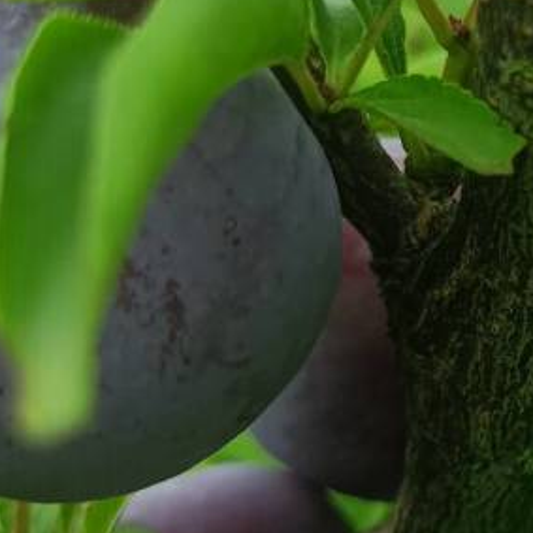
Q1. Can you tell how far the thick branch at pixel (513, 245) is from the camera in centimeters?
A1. 31.3 centimetres.

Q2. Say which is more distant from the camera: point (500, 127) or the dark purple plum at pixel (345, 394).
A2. The dark purple plum at pixel (345, 394).

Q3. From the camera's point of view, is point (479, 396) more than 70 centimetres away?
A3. No.

